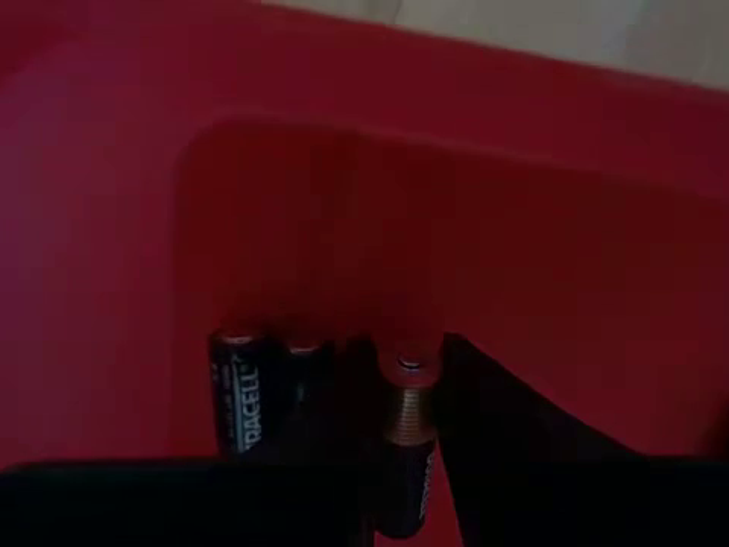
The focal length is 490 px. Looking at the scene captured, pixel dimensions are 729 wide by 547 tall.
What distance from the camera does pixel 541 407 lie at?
73 mm

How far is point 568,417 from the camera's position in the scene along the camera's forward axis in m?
0.070

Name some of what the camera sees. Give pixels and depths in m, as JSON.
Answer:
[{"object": "copper-banded battery", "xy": [406, 414], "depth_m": 0.093}]

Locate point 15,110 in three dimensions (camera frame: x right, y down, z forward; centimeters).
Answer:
(-7.5, -3.5, 10.4)

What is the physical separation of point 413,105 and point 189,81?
0.159 feet

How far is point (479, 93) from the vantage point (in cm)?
10.8

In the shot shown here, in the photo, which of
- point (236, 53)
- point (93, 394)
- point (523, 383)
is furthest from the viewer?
point (93, 394)

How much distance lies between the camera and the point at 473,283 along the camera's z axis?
0.120m

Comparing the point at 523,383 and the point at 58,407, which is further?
the point at 58,407

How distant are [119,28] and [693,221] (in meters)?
0.136

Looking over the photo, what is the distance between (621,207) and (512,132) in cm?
3.2

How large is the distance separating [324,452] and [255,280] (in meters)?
0.065

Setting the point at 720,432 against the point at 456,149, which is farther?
the point at 720,432

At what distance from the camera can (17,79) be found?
4.04 inches

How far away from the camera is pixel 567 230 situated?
0.383ft

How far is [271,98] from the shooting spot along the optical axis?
106 mm

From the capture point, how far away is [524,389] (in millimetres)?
79

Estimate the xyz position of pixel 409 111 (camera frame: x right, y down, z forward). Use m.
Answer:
(0.010, -0.036, 0.108)
